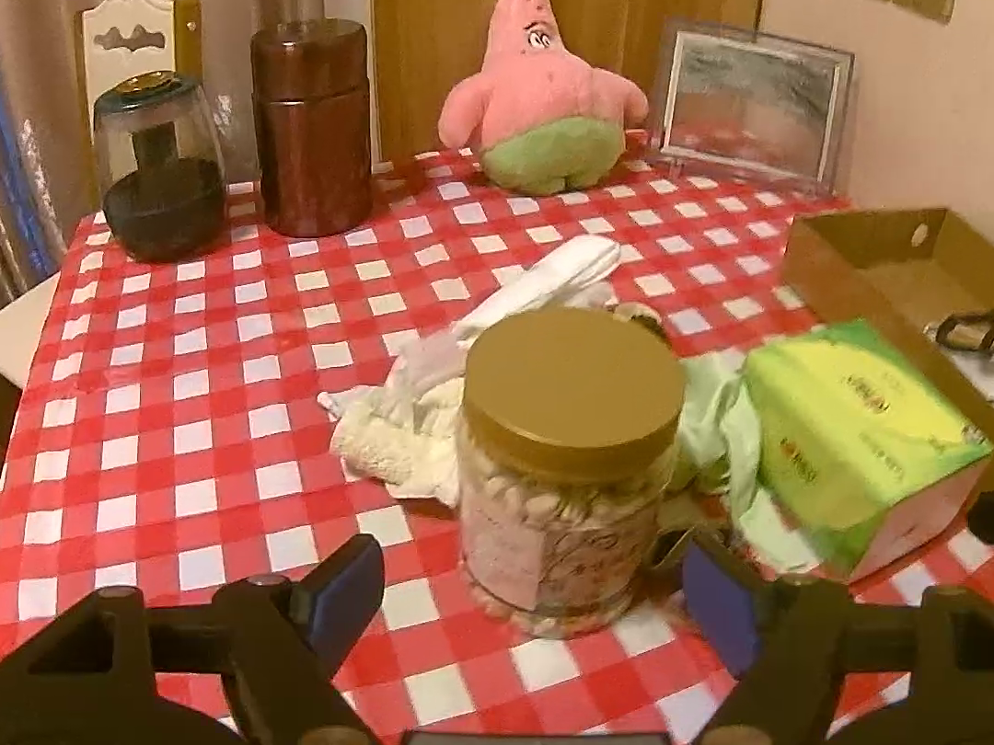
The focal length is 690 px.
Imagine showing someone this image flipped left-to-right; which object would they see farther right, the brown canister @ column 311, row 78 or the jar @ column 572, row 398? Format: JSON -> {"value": "the brown canister"}
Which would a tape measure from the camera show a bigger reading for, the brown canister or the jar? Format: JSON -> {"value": "the brown canister"}
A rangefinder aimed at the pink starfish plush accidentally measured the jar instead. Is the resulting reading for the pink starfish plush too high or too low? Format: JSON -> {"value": "too low"}
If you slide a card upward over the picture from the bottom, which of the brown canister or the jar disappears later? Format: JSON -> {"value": "the brown canister"}
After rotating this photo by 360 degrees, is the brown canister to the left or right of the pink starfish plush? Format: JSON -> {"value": "left"}
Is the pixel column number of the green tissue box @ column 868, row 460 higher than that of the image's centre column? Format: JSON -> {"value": "yes"}
